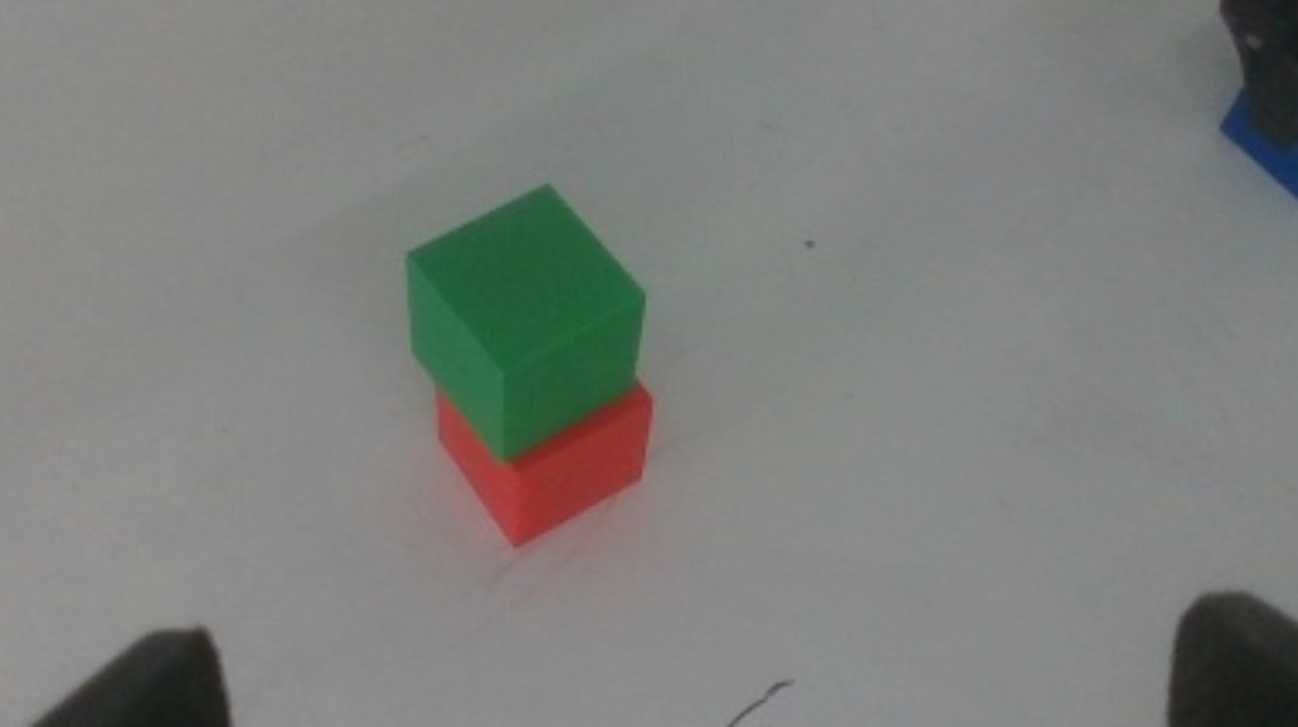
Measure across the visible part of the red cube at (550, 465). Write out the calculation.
Actual size ≈ 6.0 cm
Opposite edges: (464, 469), (644, 462)
Size in the image = √((644 − 464)² + (469 − 462)²) = 180 px
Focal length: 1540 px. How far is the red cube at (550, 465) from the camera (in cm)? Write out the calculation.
Distance = focal length × actual size / size in the image = 1540 × 6.0 / 180 = 51.3 cm
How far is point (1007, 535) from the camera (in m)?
0.525
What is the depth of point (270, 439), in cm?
53.0
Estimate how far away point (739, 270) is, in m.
0.598
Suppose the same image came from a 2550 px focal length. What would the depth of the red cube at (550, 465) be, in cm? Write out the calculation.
Distance = focal length × actual size / size in the image = 2550 × 6.0 / 180 = 85.0 cm
